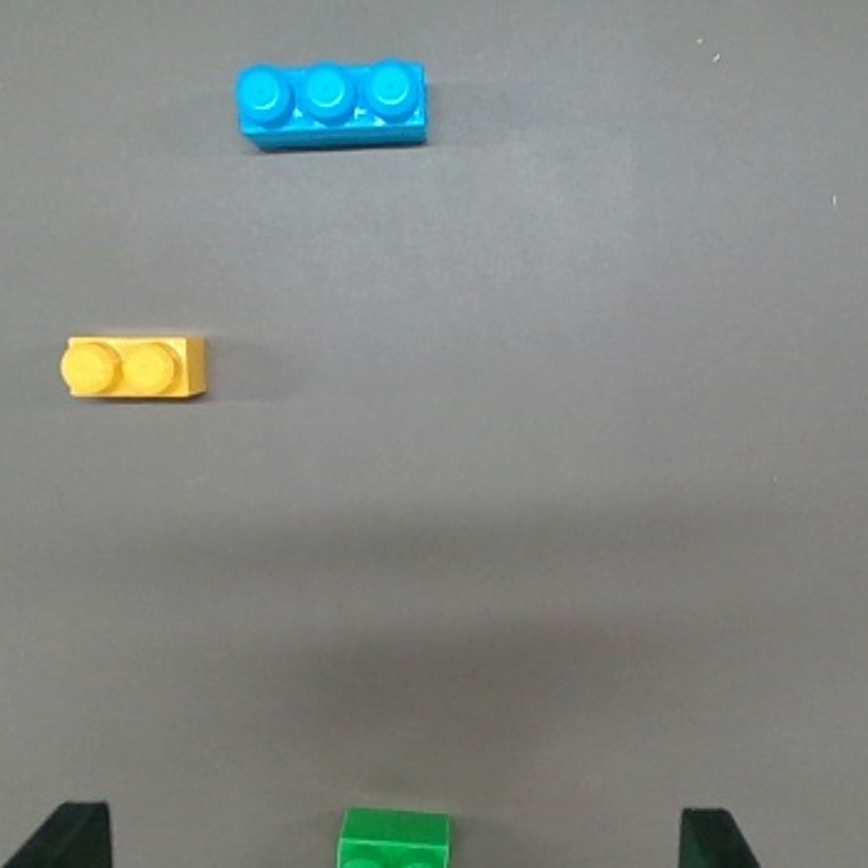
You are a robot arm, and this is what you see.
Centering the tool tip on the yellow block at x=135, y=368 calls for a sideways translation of 0.158 m to the left.
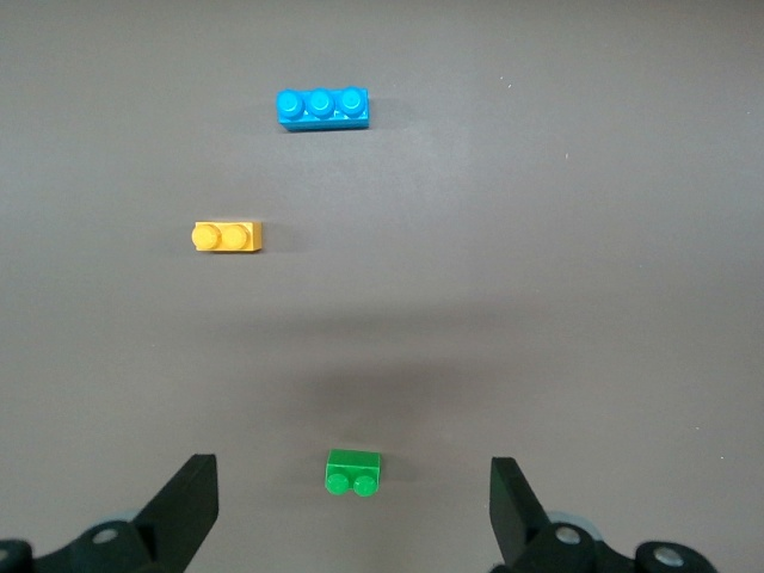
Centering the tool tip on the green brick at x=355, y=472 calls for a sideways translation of 0.026 m to the left.
